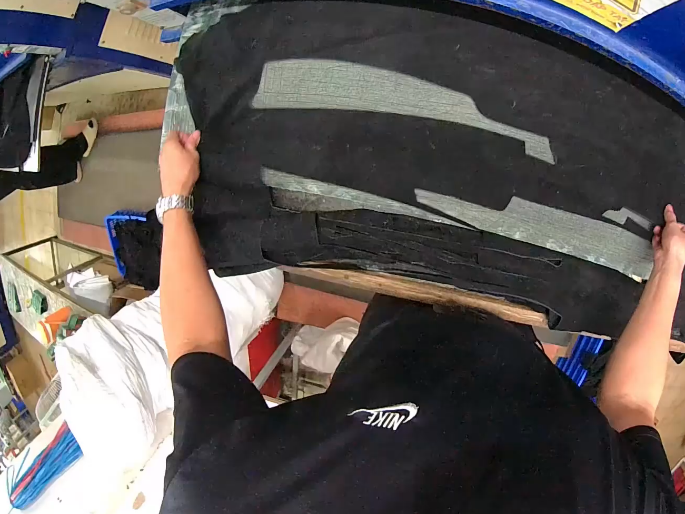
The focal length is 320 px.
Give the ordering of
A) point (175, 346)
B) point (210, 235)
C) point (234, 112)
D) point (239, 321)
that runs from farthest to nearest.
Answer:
1. point (239, 321)
2. point (210, 235)
3. point (234, 112)
4. point (175, 346)

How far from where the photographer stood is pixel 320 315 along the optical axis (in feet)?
5.636

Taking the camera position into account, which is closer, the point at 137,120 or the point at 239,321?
the point at 239,321

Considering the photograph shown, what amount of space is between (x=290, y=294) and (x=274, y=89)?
1296 millimetres

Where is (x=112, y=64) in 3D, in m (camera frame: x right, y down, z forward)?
(-0.938, -0.759, 0.867)

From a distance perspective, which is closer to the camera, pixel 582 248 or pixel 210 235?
pixel 582 248

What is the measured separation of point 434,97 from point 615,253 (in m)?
0.401

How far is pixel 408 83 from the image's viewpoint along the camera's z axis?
1.372ft

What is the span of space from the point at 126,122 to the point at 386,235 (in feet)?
6.392

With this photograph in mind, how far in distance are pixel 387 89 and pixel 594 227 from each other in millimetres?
396

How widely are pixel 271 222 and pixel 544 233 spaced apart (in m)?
0.445

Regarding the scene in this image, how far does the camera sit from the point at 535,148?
402 millimetres

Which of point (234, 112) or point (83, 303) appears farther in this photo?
point (83, 303)

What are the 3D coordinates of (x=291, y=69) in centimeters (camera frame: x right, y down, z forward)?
(-8.8, -29.6, 44.7)

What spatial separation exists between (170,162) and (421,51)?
1.342 ft

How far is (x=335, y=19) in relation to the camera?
404 millimetres

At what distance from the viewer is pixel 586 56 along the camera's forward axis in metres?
0.336

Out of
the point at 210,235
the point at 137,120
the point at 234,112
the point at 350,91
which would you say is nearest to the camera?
the point at 350,91

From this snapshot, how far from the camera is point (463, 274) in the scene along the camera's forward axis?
1.591 ft

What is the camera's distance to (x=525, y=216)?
436 mm

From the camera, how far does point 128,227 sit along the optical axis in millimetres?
1660

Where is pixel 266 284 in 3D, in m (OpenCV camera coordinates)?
(-0.316, 0.113, 1.309)

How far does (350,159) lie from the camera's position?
0.471 metres
